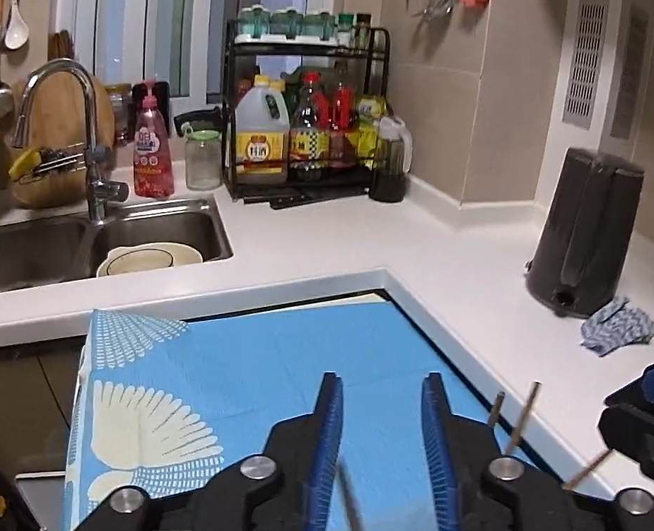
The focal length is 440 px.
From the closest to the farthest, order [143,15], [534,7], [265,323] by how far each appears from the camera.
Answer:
[265,323] < [534,7] < [143,15]

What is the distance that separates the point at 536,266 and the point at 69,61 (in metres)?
0.968

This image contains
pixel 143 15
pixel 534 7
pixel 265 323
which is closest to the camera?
pixel 265 323

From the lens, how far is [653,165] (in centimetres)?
73.3

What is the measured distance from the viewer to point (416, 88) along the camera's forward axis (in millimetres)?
952

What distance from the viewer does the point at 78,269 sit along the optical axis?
74.7cm

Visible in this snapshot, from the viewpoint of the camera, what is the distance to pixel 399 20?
3.179 ft

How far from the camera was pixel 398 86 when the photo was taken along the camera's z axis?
1019mm

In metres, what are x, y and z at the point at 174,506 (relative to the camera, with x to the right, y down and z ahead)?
(-0.031, 0.046, 0.072)

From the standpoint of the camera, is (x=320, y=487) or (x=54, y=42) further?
(x=54, y=42)

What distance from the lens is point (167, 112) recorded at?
1018 millimetres

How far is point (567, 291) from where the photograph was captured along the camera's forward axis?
58.3 centimetres

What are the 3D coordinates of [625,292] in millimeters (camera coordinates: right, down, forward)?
(548, 48, 668)

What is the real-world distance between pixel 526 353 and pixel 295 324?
1.074ft

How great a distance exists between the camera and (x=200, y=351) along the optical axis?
0.564m

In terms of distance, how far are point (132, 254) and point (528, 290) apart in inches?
30.27

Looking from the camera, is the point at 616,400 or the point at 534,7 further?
the point at 534,7

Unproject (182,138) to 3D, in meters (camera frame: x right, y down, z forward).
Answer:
(-0.390, -0.332, 1.077)

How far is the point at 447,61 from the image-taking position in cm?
83.0

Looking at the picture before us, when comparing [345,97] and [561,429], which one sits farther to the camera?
[345,97]

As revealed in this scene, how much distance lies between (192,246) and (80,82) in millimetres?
446

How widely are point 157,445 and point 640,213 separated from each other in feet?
3.311

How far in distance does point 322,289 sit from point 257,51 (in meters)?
0.606
